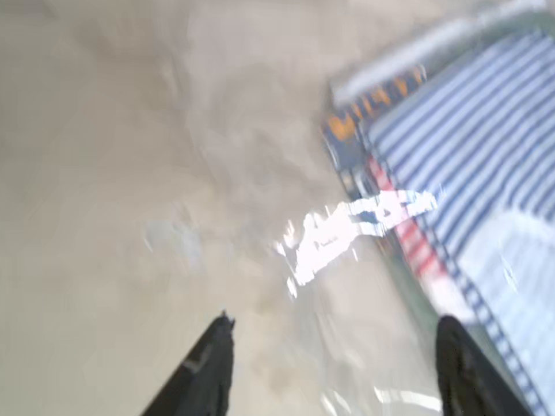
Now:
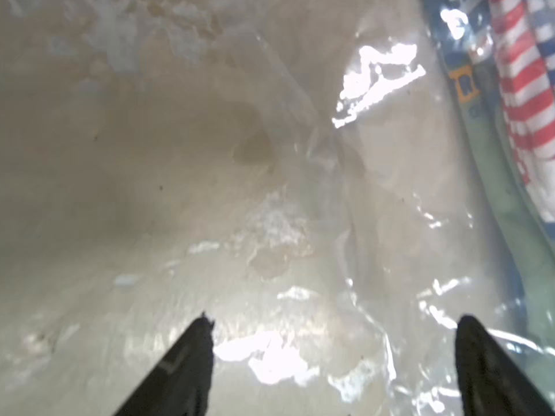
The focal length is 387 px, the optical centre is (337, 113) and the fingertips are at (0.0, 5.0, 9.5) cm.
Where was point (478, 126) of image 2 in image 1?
[397, 269]
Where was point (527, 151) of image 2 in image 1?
[420, 277]
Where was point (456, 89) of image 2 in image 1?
[381, 249]
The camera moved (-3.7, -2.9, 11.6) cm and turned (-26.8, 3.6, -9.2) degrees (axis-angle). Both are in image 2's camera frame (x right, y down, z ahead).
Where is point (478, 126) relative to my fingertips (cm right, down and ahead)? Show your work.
Same point in image 1: (397, 269)
Lens distortion: small
With the camera's turn undone = (397, 269) rotated by (26.8, -3.6, 9.2) degrees = (359, 85)
Shift in x = 359 - 478 = -119 px
Pixels from centre = 359 - 337 = 22 px
Depth = (focal length · move right - pixels from centre · move ahead) / shift = (387 · (-3.7) - 22 · 11.6) / (-119) = (-1431.9 - 255.2) / (-119) = -1687.1 / (-119) = 14.2 cm
Right of the camera = (x - centre x) · depth / focal length = (478 - 337) · 14.2 / 387 = 5.2 cm
Down from the camera = (y - centre y) · depth / focal length = (126 - 113) · 14.2 / 387 = 0.5 cm
From the fingertips = (right, down, depth) - fingertips = (5.2, 0.5, 14.2) - (0.0, 5.0, 9.5) = (5.2, -4.5, 4.7) cm
Between the fingers? no
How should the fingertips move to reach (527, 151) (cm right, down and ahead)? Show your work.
Same point in image 1: (420, 277)
Lens distortion: small
With the camera's turn undone = (420, 277) rotated by (26.8, -3.6, 9.2) degrees = (378, 95)
Shift in x = 378 - 527 = -149 px
Pixels from centre = 378 - 337 = 41 px
Depth = (focal length · move right - pixels from centre · move ahead) / shift = (387 · (-3.7) - 41 · 11.6) / (-149) = (-1431.9 - 475.6) / (-149) = -1907.5 / (-149) = 12.8 cm
Right of the camera = (x - centre x) · depth / focal length = (527 - 337) · 12.8 / 387 = 6.3 cm
Down from the camera = (y - centre y) · depth / focal length = (151 - 113) · 12.8 / 387 = 1.3 cm
From the fingertips = (right, down, depth) - fingertips = (6.3, 1.3, 12.8) - (0.0, 5.0, 9.5) = (6.3, -3.7, 3.3) cm
Between the fingers? no
